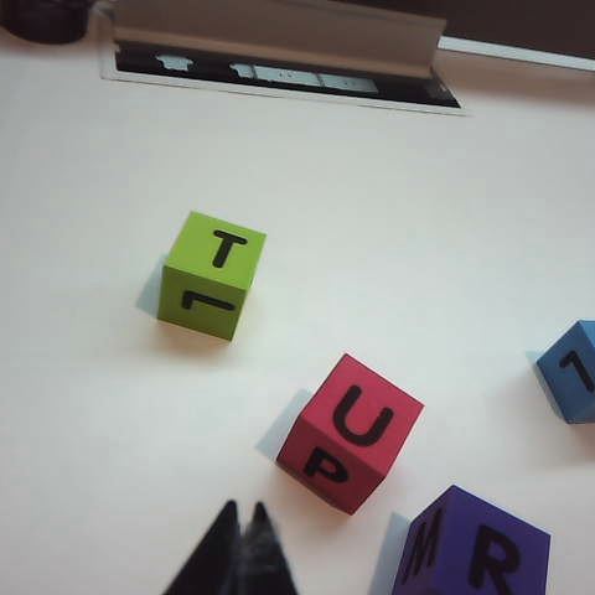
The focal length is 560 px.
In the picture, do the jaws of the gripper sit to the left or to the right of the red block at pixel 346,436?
left
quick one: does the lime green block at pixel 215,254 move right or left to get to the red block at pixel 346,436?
right
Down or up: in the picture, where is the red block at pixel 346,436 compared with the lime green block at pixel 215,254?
down
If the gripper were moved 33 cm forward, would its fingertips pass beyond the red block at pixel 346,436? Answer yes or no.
yes
